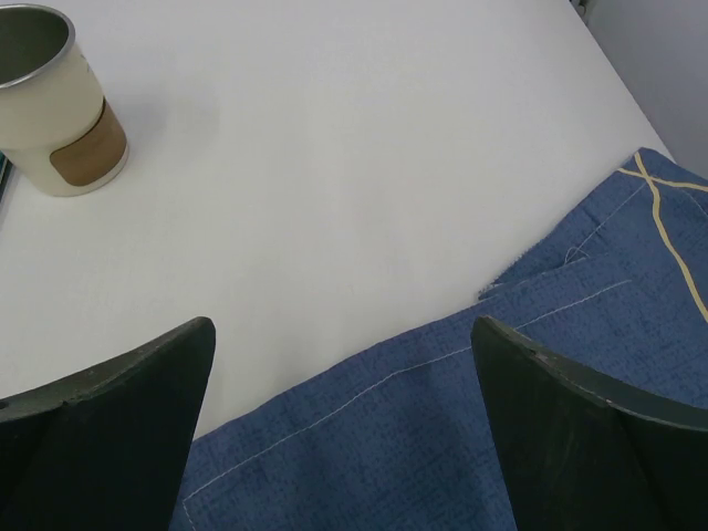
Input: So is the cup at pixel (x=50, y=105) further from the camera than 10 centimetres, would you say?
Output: yes
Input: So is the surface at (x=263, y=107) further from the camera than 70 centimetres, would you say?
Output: no
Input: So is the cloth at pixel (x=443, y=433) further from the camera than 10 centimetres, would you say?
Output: yes
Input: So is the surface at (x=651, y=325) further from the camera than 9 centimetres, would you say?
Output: yes
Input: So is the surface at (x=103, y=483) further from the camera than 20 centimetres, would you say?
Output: no
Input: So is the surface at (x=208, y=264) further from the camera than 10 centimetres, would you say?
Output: yes
